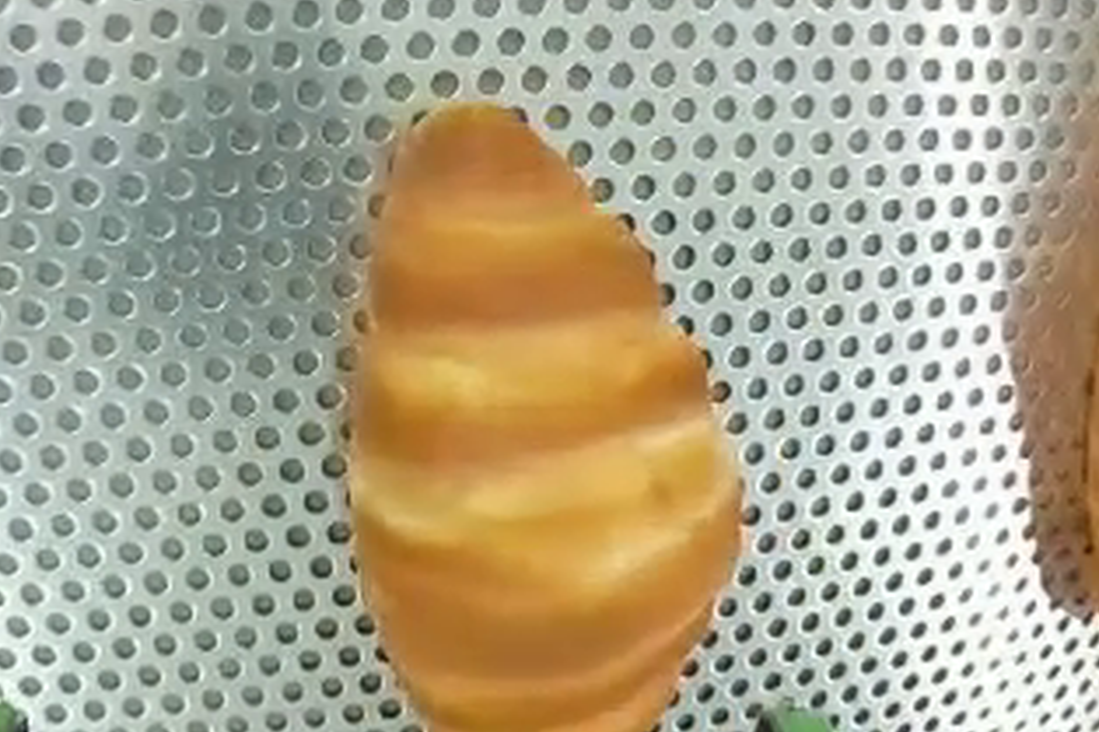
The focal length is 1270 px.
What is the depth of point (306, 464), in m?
0.237
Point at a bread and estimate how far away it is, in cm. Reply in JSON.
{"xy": [544, 478], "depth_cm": 19.5}
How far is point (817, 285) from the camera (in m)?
0.242
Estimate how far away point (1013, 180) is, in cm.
23.9
